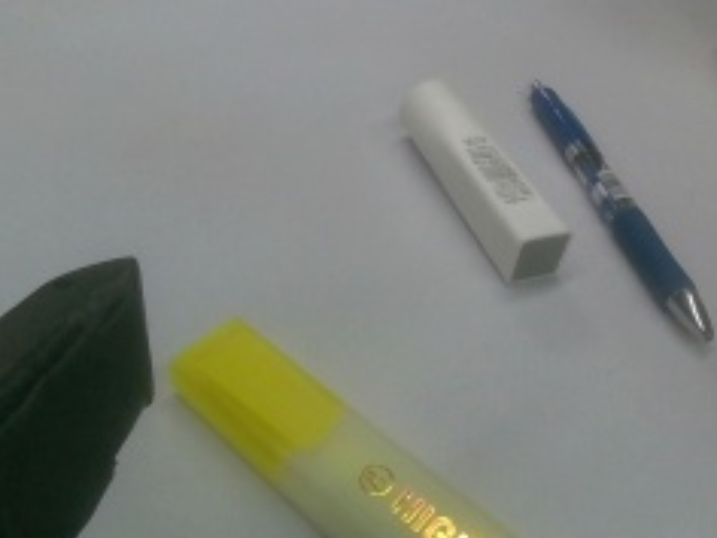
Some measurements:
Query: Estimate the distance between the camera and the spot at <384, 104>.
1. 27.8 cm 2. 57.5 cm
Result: 1
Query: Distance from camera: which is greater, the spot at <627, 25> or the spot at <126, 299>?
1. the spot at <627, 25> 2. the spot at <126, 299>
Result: 1
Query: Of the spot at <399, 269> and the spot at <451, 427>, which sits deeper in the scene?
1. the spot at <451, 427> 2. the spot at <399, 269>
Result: 2
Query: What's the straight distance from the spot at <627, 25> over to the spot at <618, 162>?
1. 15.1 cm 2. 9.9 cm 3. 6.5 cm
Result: 1
